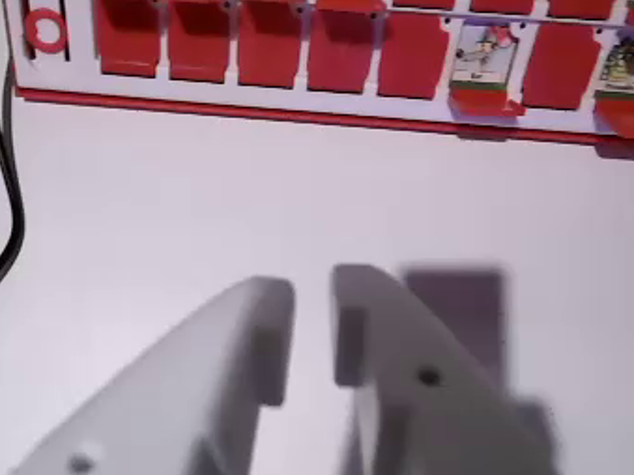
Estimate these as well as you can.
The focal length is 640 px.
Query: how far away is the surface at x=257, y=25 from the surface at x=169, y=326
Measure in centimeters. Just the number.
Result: 13.7
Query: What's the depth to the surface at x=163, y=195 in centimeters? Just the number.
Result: 29.2
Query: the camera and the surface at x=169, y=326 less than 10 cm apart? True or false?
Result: False
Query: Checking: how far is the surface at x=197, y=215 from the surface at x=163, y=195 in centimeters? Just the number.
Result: 1.9
